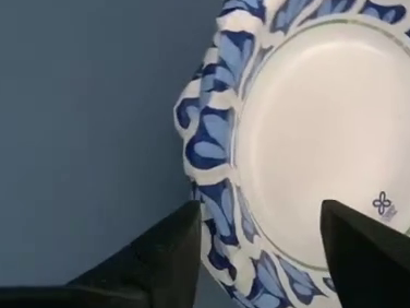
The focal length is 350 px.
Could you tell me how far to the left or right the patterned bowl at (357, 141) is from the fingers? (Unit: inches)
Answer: 2.2 inches to the right
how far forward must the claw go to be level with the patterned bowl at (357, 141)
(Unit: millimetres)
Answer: 79 millimetres
